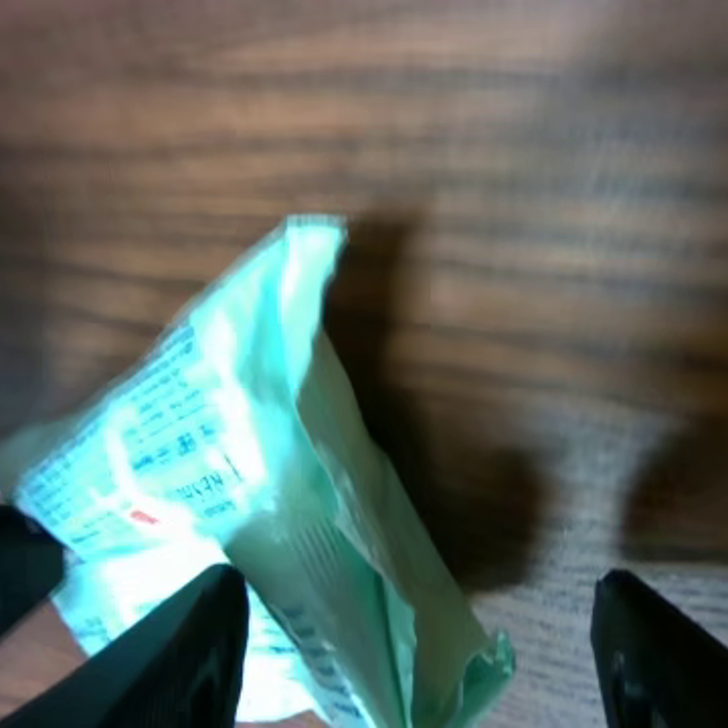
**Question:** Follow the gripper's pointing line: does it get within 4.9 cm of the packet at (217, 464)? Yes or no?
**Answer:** yes

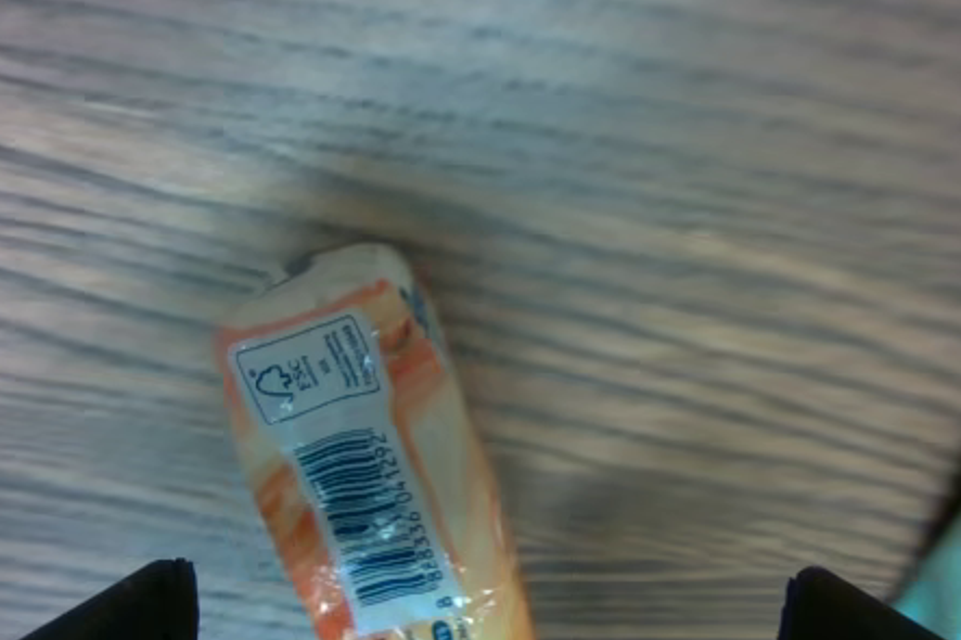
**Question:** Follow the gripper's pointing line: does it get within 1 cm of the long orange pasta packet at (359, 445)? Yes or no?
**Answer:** no

